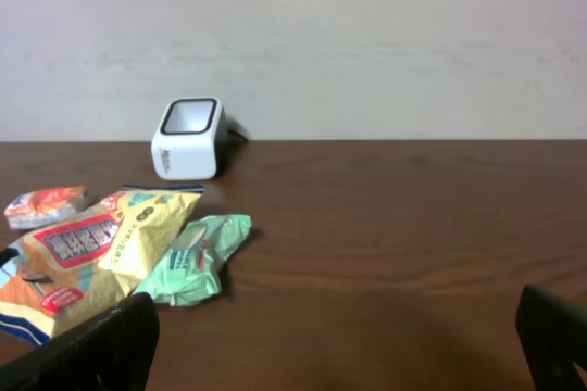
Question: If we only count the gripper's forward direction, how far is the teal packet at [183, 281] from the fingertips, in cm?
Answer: Approximately 16.2 centimeters

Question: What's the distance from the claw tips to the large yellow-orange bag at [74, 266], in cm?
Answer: Approximately 31.2 centimeters

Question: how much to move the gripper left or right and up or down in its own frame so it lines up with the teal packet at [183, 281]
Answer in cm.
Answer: 12.3 centimeters left / 11.6 centimeters down

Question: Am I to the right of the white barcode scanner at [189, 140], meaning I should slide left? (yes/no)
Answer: Yes

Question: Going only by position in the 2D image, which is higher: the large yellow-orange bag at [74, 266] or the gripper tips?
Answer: The large yellow-orange bag at [74, 266]

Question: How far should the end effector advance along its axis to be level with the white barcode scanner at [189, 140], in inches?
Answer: Approximately 15.5 inches

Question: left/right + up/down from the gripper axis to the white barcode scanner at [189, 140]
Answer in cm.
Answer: 19.5 centimeters left / 6.2 centimeters down

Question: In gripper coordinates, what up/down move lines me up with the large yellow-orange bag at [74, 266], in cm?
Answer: 11.5 centimeters down

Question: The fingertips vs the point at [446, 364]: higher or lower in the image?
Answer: Higher

